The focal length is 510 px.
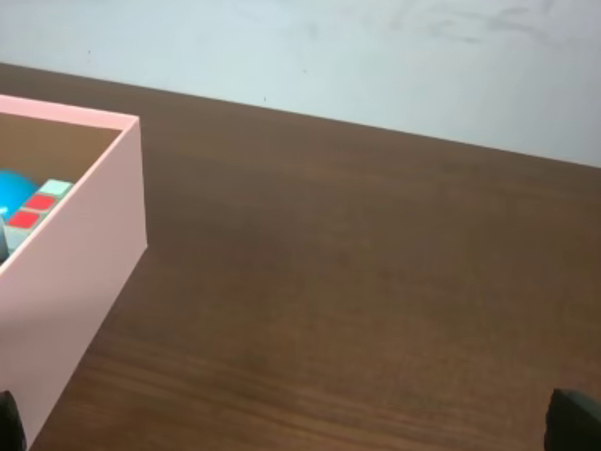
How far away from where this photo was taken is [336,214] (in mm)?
444

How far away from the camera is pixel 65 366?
0.266 m

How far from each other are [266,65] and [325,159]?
148mm

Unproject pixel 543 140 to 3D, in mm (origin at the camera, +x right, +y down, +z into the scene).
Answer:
(273, -96, 594)

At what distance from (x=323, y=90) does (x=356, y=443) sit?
426 millimetres

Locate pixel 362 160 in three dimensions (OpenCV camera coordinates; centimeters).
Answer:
(6.3, -6.6, 53.3)

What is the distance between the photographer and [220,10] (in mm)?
563

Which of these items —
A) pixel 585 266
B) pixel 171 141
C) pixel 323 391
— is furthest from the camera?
pixel 171 141

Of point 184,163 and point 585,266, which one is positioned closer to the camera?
point 585,266

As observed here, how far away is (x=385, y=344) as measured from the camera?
0.329 metres

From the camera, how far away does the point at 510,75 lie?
22.12 inches

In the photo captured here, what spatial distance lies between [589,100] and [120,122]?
49.3cm

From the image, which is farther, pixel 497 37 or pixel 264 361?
pixel 497 37

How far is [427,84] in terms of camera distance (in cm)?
57.9

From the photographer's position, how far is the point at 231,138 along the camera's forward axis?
21.05 inches

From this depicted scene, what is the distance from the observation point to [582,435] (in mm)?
80

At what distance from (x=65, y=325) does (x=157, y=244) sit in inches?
4.90

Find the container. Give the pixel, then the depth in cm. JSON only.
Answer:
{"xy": [54, 274], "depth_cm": 24.1}
